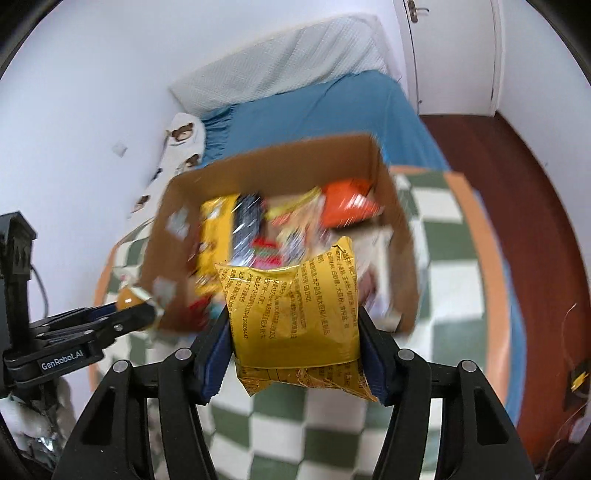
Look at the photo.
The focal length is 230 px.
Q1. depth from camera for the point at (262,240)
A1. 33.1cm

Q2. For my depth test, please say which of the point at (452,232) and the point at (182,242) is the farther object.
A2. the point at (182,242)

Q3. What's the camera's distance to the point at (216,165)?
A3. 31.4cm

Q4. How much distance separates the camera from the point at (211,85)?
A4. 127.1cm

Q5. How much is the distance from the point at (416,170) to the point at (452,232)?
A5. 17.4cm

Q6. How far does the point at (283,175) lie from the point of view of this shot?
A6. 33.6cm

